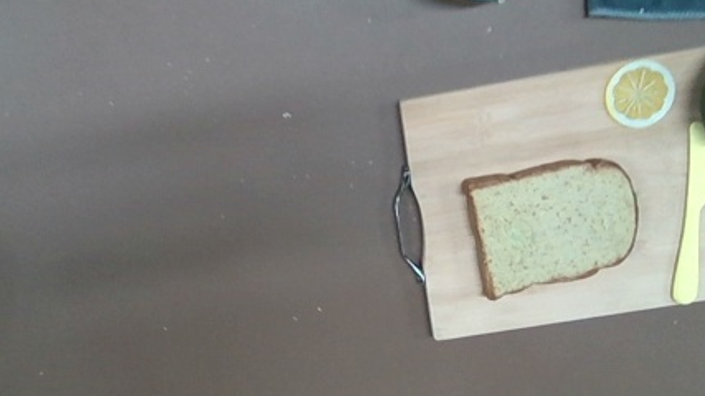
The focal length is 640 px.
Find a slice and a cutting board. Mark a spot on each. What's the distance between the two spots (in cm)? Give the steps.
Slice: pixel (550, 223), depth ~ 56.9 cm
Cutting board: pixel (509, 127), depth ~ 55.9 cm
Difference in the image plane ~ 9.3 cm
Depth difference = 56.9 - 55.9 = 1.0 cm
Distance = sqrt(difference in the image plane**2 + depth difference**2) = sqrt(9.3**2 + 1.0**2) = 9.4 cm
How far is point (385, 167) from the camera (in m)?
0.584
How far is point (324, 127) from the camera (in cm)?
57.4
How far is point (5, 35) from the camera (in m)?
0.559
